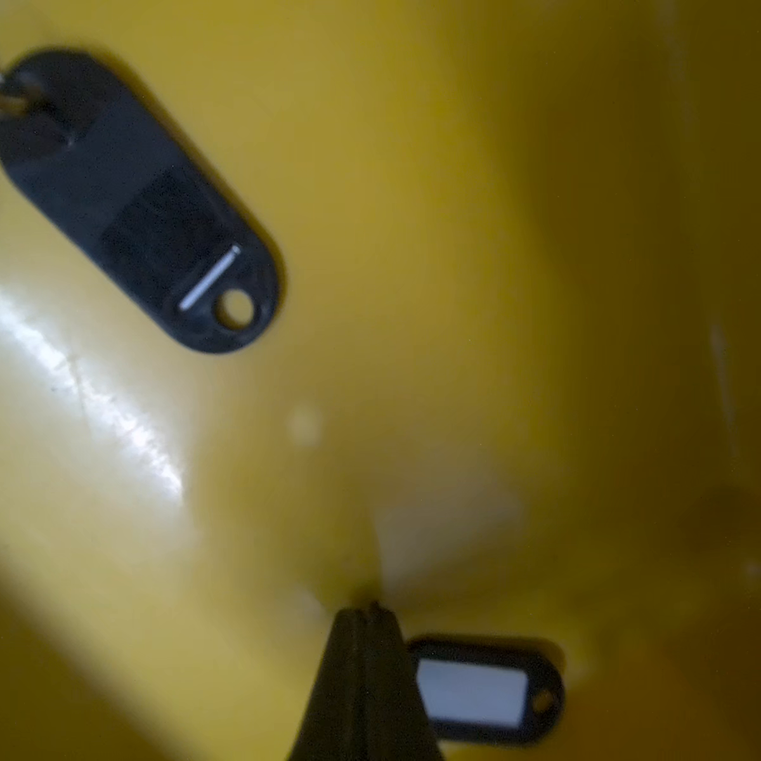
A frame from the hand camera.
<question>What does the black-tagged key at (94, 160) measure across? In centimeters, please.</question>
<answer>roughly 2.2 centimeters</answer>
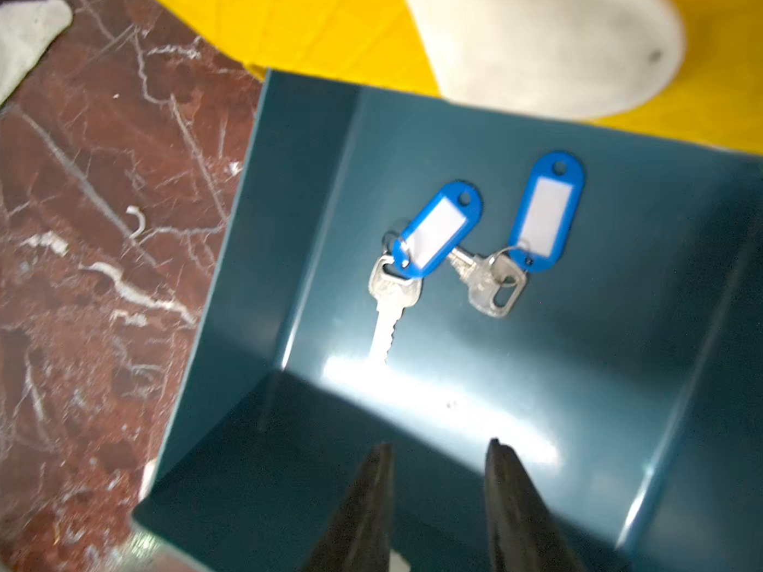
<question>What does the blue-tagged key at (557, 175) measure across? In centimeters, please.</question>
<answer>roughly 2.2 centimeters</answer>
